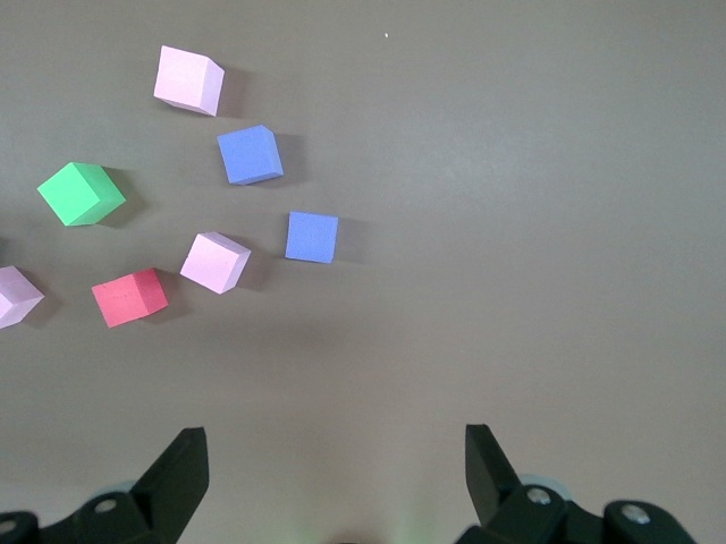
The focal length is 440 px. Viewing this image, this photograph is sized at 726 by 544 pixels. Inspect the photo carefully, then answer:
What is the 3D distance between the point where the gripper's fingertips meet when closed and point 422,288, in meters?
0.484

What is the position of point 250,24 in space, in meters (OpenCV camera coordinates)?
(-0.155, -0.336, 0.586)

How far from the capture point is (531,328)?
2.106ft

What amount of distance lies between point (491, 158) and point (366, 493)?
54.3 cm

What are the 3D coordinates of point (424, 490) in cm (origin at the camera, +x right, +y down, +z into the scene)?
(9.3, 34.1, 68.7)

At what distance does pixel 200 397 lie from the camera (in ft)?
2.204

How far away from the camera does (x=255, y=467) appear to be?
688 millimetres

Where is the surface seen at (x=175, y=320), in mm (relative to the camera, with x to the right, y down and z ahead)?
(-284, 69, 654)

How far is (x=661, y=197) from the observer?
608 mm

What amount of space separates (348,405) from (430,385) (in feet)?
0.417

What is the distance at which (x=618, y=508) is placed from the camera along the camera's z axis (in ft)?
0.323

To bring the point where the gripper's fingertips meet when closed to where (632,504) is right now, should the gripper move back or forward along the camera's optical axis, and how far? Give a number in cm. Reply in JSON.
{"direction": "back", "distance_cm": 6.6}

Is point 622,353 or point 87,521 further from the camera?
point 622,353

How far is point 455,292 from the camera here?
0.636 m

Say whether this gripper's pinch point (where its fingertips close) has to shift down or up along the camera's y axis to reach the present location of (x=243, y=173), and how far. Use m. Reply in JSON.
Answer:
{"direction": "up", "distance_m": 0.188}

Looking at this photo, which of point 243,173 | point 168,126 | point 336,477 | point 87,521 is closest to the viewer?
point 87,521

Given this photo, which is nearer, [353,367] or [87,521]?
[87,521]

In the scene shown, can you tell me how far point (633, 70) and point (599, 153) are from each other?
0.114 meters

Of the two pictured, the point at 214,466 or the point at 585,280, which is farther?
the point at 214,466

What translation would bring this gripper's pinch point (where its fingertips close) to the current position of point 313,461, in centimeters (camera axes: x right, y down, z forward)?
(-7.1, 23.5, 52.0)

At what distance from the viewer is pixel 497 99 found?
1.947ft

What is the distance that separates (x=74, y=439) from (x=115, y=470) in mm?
81

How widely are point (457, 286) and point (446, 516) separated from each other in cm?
37.3

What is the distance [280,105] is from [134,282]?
1.021 feet

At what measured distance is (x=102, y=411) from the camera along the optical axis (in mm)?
679

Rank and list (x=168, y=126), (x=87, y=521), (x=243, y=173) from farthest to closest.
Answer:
1. (x=168, y=126)
2. (x=243, y=173)
3. (x=87, y=521)

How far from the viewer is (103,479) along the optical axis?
69.8 cm
